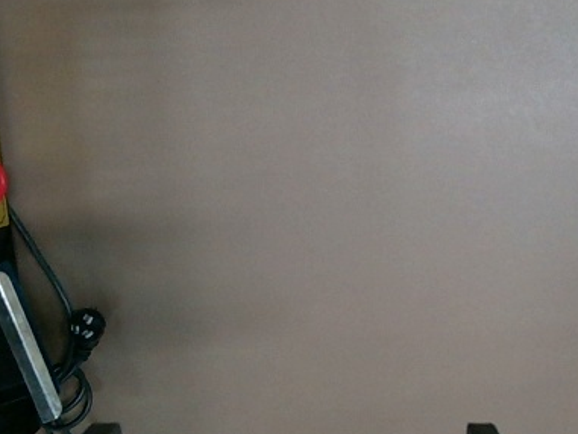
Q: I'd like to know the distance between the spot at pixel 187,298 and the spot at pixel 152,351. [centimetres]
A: 7 centimetres
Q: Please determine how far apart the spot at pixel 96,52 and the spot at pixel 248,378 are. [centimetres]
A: 36 centimetres
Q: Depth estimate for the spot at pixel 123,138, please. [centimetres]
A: 60 centimetres
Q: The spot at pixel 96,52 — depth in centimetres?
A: 59 centimetres
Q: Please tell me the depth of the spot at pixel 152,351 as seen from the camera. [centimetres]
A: 63 centimetres
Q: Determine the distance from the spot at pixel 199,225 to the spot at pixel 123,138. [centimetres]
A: 11 centimetres
